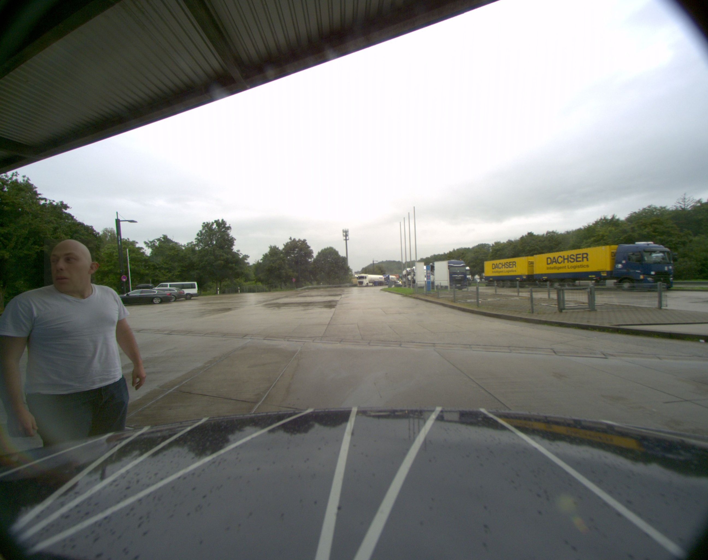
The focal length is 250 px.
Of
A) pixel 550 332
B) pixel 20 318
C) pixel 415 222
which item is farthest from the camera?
pixel 415 222

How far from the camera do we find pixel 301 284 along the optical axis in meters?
56.9

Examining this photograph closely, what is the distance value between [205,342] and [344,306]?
941 centimetres

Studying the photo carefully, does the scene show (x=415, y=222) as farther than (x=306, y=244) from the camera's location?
No

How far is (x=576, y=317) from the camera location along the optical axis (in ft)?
27.2

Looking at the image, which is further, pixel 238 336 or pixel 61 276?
pixel 238 336

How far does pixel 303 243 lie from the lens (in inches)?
2393

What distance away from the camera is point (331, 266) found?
62.9m

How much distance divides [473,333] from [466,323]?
159 cm

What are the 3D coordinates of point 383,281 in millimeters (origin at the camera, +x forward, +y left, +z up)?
(79816, -8980, 508)

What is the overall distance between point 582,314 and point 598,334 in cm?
282

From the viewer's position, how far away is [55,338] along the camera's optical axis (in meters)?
1.42

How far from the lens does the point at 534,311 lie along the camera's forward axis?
9999mm

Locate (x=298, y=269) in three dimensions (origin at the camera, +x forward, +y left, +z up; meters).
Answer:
(58.45, 13.45, 3.04)

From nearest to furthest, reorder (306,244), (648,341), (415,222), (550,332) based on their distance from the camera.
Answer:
(648,341), (550,332), (415,222), (306,244)

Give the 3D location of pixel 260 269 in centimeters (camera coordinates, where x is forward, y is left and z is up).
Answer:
(5734, 2188, 315)

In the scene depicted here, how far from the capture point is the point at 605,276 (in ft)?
72.5

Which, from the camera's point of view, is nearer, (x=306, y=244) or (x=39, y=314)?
(x=39, y=314)

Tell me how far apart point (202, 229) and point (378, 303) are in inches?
1484

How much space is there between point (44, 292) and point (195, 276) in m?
46.1

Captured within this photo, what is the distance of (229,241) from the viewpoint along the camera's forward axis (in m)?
43.5

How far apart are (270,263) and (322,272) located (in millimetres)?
14630

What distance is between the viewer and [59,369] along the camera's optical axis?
1.39 meters
